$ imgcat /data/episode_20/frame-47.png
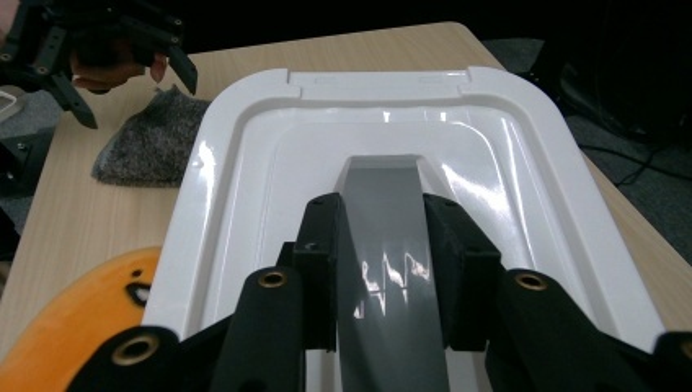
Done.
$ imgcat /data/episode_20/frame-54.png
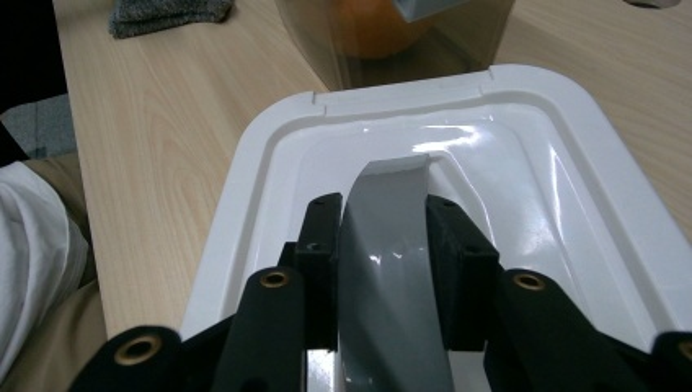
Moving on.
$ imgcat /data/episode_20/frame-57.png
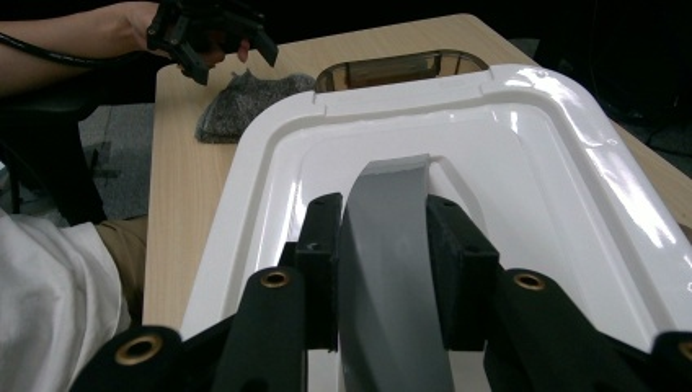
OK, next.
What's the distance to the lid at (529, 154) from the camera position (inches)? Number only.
6
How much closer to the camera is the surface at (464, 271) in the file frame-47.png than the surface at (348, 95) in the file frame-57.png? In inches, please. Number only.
5
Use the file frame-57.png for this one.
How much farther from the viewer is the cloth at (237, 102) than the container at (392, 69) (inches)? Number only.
4
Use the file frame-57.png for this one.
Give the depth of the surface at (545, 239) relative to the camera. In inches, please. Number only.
4
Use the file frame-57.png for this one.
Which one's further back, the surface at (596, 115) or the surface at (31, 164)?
surface at (31, 164)
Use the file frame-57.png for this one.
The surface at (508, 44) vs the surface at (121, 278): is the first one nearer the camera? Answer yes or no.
No.
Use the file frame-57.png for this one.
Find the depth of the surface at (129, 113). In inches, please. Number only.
64
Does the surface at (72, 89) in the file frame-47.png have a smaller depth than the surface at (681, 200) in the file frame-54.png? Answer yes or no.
No.
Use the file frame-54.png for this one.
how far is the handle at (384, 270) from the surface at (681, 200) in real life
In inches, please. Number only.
9
